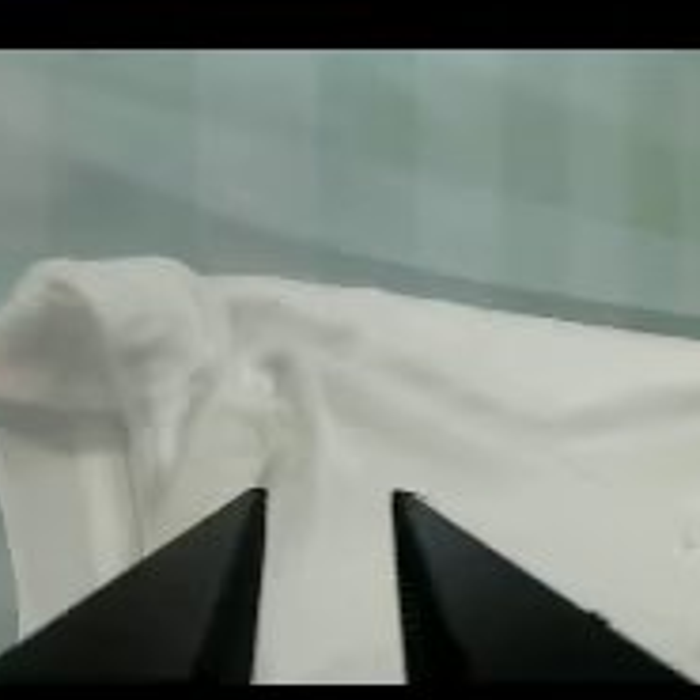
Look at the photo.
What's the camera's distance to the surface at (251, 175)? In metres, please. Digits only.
0.238

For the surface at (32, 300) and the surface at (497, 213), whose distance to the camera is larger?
surface at (497, 213)

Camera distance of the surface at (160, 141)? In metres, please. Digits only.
0.221

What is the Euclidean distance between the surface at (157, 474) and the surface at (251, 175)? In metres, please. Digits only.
0.081

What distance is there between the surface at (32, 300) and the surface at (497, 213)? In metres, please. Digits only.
0.161

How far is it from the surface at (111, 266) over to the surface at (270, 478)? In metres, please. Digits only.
0.069

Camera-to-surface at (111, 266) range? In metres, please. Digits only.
0.209

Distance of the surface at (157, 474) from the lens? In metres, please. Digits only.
0.214

